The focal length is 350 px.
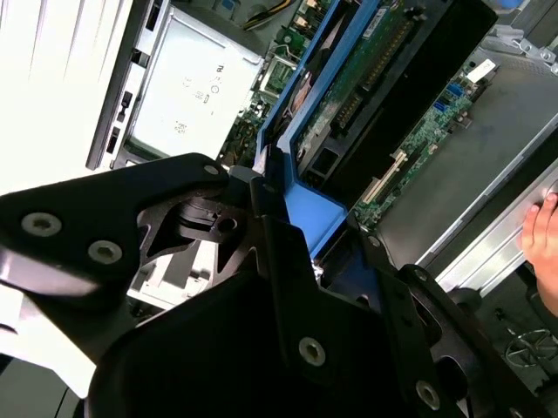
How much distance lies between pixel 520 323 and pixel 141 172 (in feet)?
7.14

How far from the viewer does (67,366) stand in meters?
0.07

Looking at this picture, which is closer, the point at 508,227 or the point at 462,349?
the point at 462,349

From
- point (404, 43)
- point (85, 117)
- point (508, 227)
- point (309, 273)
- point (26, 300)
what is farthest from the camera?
point (508, 227)

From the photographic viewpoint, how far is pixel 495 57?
37.6 cm

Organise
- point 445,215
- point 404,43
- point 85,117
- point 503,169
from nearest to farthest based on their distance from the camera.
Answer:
point 404,43, point 85,117, point 503,169, point 445,215

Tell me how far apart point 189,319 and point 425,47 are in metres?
0.11

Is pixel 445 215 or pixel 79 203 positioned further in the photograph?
pixel 445 215

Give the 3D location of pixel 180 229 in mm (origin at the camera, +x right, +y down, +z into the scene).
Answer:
(-30, 7, 105)

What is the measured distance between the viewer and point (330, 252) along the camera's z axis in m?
0.14

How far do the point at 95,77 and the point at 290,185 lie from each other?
224 millimetres

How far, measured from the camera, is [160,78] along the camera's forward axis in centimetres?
28.0

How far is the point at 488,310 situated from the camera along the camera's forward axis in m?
1.75

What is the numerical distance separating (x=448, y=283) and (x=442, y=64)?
1.873 ft

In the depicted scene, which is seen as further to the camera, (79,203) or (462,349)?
(462,349)

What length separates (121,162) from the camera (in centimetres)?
30.7

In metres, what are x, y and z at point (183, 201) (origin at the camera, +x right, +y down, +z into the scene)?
(-0.028, -0.002, 0.103)

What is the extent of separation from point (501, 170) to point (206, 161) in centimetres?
30.3

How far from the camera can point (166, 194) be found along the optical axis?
91 millimetres

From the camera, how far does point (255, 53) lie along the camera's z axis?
0.27m

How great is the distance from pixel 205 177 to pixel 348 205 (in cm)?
6.1

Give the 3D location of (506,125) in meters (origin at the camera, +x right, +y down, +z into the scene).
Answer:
(0.236, -0.084, 0.353)

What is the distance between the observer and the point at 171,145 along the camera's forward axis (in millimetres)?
310
